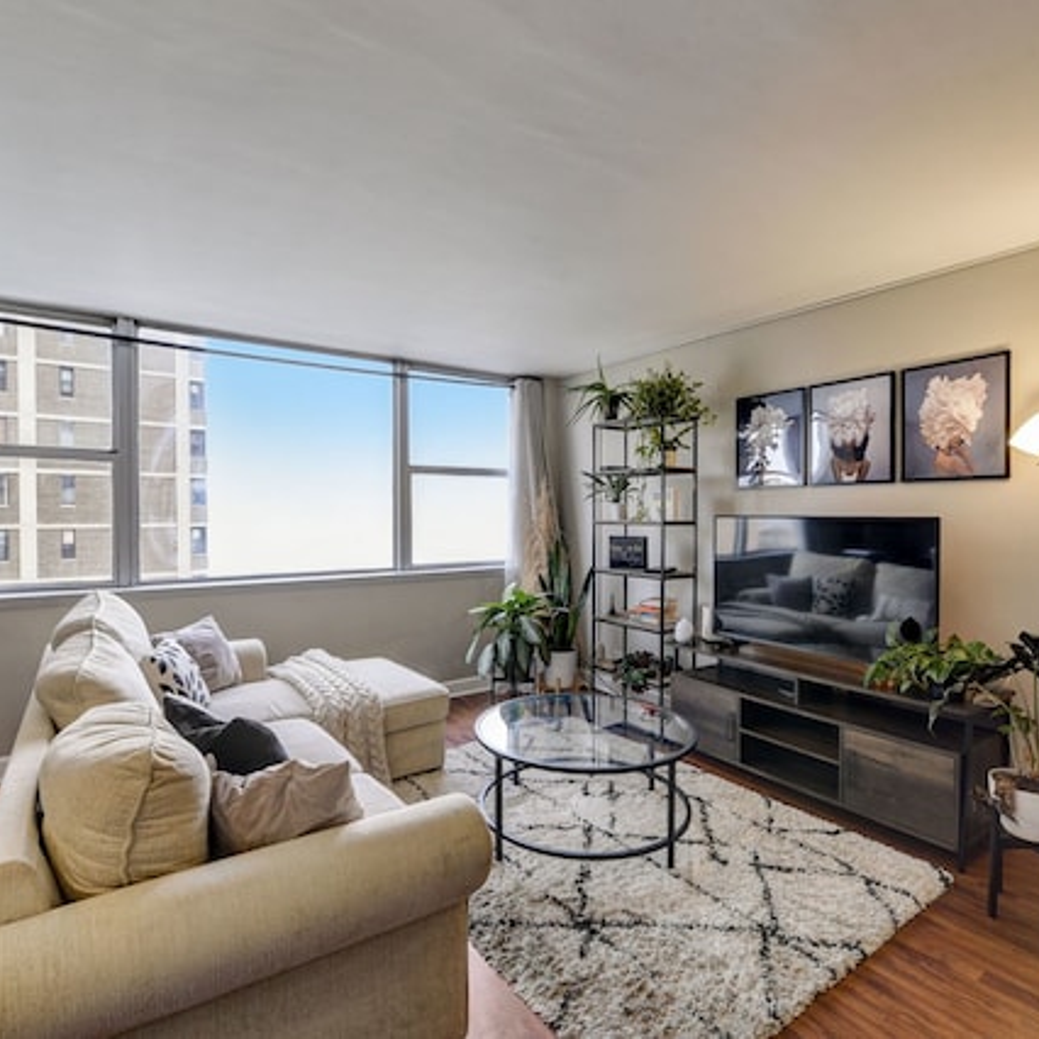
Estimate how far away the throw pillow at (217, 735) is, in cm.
160.7
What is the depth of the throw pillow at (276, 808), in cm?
135.1
